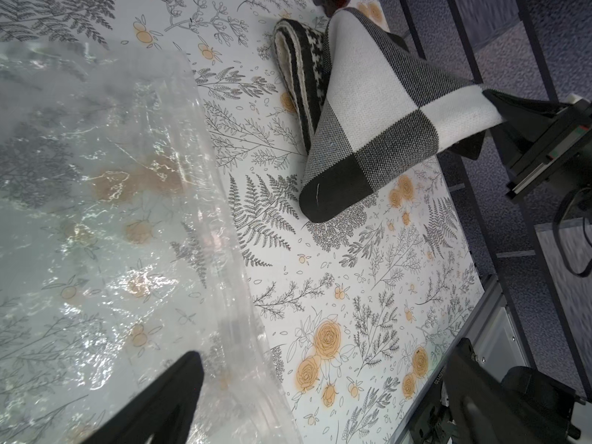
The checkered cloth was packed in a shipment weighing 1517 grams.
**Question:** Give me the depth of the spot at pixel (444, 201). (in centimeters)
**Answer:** 49.0 cm

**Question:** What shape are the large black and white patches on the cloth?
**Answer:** Roughly square

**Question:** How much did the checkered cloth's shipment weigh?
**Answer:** 1517 grams

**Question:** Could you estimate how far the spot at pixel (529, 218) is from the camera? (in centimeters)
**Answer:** 47.0 cm

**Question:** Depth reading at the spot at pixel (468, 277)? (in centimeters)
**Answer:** 48.1 cm

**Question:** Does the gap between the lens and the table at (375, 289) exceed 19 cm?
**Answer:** yes

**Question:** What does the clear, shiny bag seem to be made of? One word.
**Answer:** Plastic

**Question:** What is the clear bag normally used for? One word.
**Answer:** Storage

